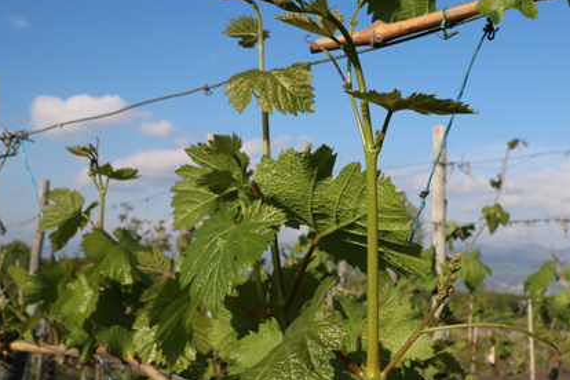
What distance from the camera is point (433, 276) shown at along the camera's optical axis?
4.23 meters

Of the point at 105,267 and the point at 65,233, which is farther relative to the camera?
the point at 65,233

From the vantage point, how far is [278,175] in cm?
82

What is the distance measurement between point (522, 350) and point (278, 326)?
47.9ft

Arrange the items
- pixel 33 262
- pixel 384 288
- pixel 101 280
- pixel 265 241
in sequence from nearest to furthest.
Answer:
pixel 265 241
pixel 384 288
pixel 101 280
pixel 33 262

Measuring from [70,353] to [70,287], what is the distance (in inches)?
12.8

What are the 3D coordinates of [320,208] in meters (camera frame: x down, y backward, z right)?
(0.03, -0.82, 0.06)

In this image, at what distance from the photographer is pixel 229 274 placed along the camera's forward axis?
2.44 feet

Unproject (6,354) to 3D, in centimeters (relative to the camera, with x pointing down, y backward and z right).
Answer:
(81, -258, -136)

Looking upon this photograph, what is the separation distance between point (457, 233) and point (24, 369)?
13.3ft

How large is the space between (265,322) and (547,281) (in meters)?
5.01

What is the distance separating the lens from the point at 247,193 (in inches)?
33.9

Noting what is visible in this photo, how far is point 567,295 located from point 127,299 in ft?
14.8

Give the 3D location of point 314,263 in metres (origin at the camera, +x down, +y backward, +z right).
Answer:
(0.19, -1.29, 0.08)

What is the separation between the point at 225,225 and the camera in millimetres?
823

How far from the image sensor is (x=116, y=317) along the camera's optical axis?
1631 mm

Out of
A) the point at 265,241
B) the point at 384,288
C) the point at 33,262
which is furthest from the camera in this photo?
the point at 33,262

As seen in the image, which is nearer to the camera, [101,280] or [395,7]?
[395,7]

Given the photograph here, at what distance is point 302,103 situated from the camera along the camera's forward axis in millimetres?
882

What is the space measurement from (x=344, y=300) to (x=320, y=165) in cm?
25

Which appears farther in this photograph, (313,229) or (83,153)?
(83,153)

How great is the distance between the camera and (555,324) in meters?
5.11

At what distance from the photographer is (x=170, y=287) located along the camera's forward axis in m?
0.96
